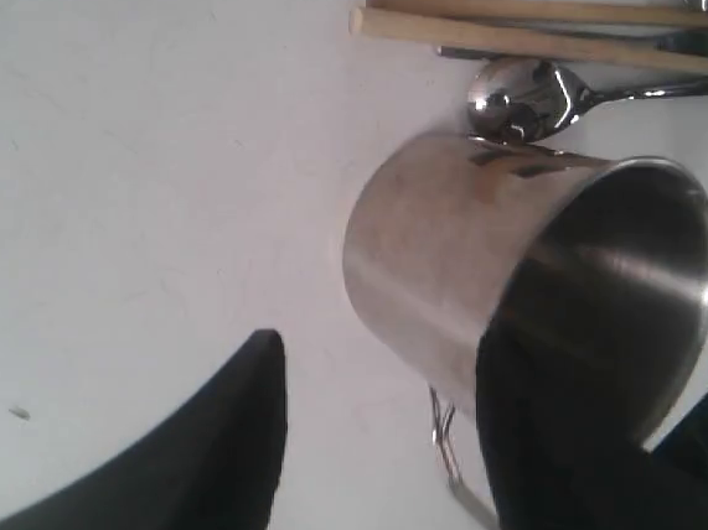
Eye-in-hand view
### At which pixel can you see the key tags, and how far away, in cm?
No key tags in this image

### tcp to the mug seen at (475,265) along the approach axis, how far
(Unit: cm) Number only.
3.1

